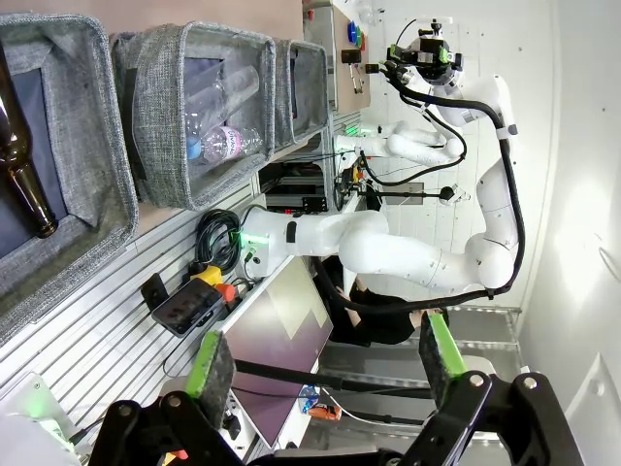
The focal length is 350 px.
Where along the depth axis is pixel column 542, row 43, counting from the camera? Round it.
Around 2.4 m
Where along the depth axis is pixel column 601, row 326, counting from the camera? Round it.
Around 1.9 m
Where along the depth axis is pixel column 339, row 198, counting from the camera? Round it.
Around 2.1 m
Where along the depth axis is pixel column 539, row 162, counting from the camera? Round it.
Around 2.9 m
Where along the depth axis is pixel column 528, row 299, counting from the camera? Round it.
Around 3.4 m
Where along the depth axis is pixel column 247, row 165, counting from the camera? Round it.
Around 0.6 m
Under 0.3 m from the camera, pixel column 198, row 77?
No
